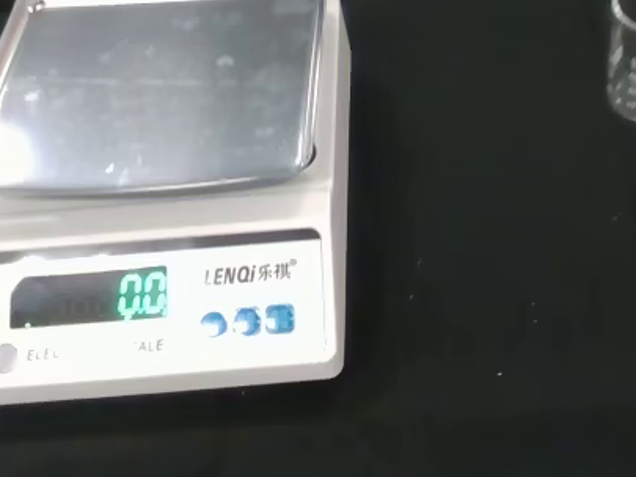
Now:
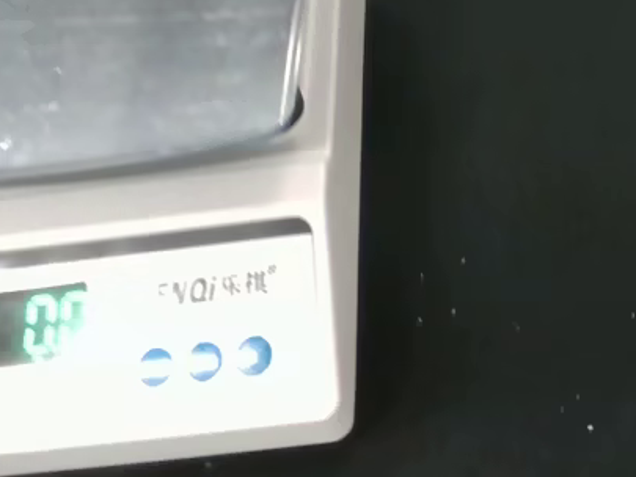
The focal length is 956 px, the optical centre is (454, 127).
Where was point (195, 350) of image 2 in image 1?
[240, 314]
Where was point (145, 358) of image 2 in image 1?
[204, 318]
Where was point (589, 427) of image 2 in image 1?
[498, 374]
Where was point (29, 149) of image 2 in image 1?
[126, 173]
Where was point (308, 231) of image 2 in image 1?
[318, 237]
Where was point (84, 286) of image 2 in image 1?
[164, 268]
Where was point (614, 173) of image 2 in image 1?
[526, 205]
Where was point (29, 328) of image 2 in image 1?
[122, 297]
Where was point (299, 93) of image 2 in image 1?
[314, 143]
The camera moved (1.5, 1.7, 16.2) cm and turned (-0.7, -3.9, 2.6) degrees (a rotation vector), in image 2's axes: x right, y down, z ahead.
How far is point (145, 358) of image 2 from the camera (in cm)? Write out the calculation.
Same point in image 1: (204, 318)
Lens distortion: small
Without the rotation = (204, 318) rotated by (0.7, 3.9, -2.6) degrees = (281, 313)
Parallax in x = 281 - 145 = 136 px
Pixels from centre = 281 - 454 = -173 px
Depth = (focal length * move right - pixels from centre * move ahead) / parallax = (956 * 1.5 - (-173) * 16.2) / 136 = (1434 - (-2802.6)) / 136 = 4236.6 / 136 = 31.2 cm
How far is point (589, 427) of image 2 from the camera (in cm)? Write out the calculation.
Same point in image 1: (498, 374)
Lens distortion: small
Without the rotation = (498, 374) rotated by (0.7, 3.9, -2.6) degrees = (574, 359)
Parallax in y = 359 - 427 = -68 px
Pixels from centre = 359 - 127 = 232 px
Depth = (focal length * move down - pixels from centre * move ahead) / parallax = (956 * 1.7 - 232 * 16.2) / (-68) = (1625.2 - 3758.4) / (-68) = -2133.2 / (-68) = 31.4 cm
